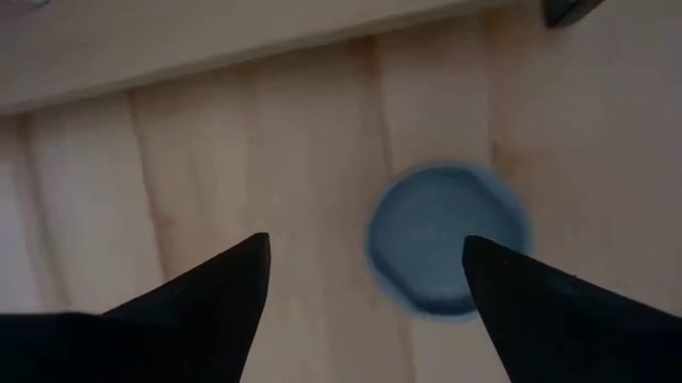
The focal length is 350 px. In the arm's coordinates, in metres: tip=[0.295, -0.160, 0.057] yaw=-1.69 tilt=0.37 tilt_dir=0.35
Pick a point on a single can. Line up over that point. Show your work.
Single can: at (448, 239)
Going straight down, the gripper lands at: (384, 235)
Error right in the image ≈ 0.027 m
Error up in the image ≈ -0.001 m
Image right, in the arm's axes = (cos(yaw), sin(yaw)) = (cos(-1.69), sin(-1.69)) = (-0.119, -0.993)
Image up, in the arm's axes = (-sin(yaw), cos(yaw)) = (0.993, -0.119)
Move = error right * image right + error up * image up = 0.027 * (-0.119, -0.993) + (-0.001) * (0.993, -0.119) = (-0.004, -0.027) m
Goal = tip + move = (0.295, -0.160) + (-0.004, -0.027) = (0.291, -0.187) m
Length of the move = sqrt((-0.004)^2 + (-0.027)^2) = 0.027 m
Lined up already (within 0.02 m)? 0.027 >= 0.02, so no
